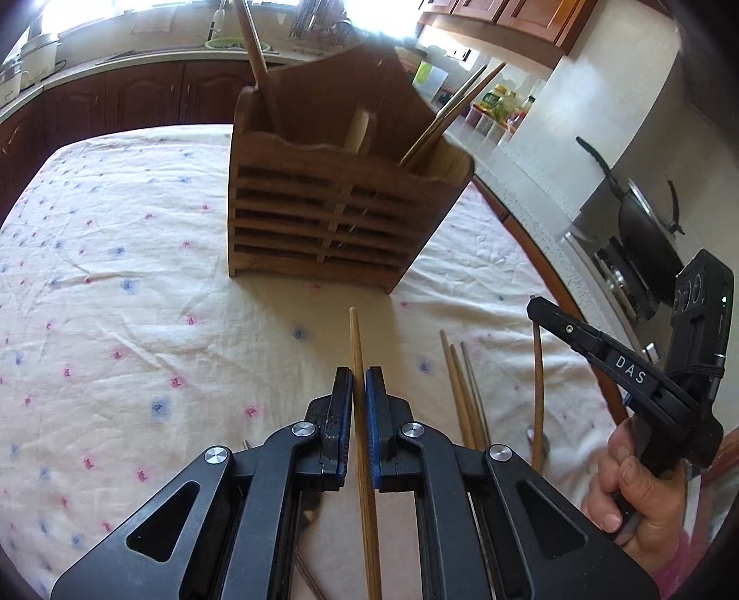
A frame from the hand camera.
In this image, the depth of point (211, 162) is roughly 28.2 cm.
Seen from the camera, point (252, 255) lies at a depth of 19.4 cm.
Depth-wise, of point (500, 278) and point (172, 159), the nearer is point (172, 159).
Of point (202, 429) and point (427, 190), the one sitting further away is point (427, 190).
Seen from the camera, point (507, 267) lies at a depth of 37.0 cm.
